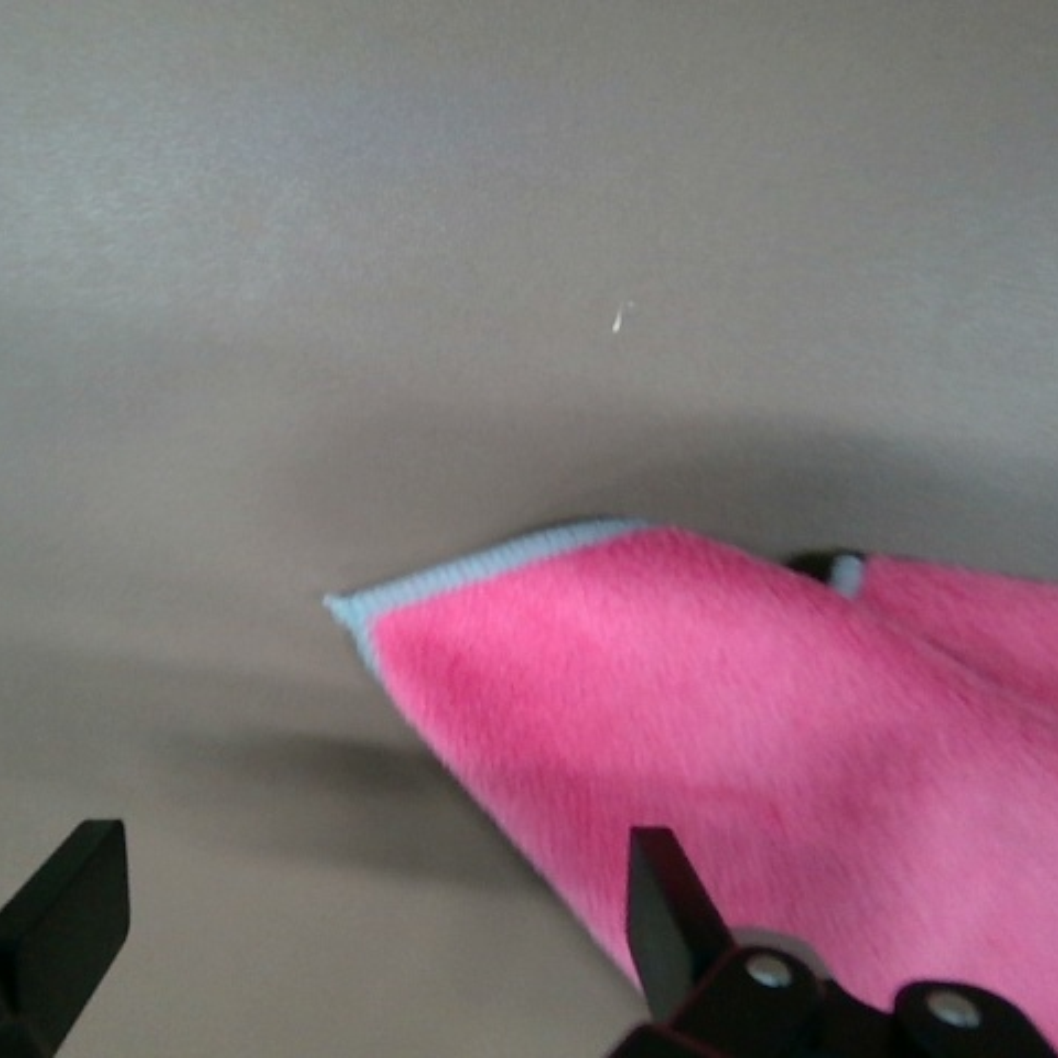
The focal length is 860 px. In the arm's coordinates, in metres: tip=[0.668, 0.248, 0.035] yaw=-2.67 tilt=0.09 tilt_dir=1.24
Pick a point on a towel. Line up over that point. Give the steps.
Towel: pixel (889, 754)
Going straight down, the gripper lands at: (407, 748)
Gap right in the image ≈ 0.105 m
Gap up in the image ≈ 0.008 m
Image right, in the arm's axes = (cos(yaw), sin(yaw)) = (cos(-2.67), sin(-2.67)) = (-0.891, -0.454)
Image up, in the arm's axes = (-sin(yaw), cos(yaw)) = (0.454, -0.891)
Move = gap right · image right + gap up · image up = 0.105 · (-0.891, -0.454) + 0.008 · (0.454, -0.891) = (-0.090, -0.055) m
Target = tip + move = (0.668, 0.248) + (-0.090, -0.055) = (0.578, 0.193) m
Distance to move = √((-0.090)² + (-0.055)²) = 0.105 m
Lined up to begin with (within 0.02 m)? 0.105 ≥ 0.02, so no
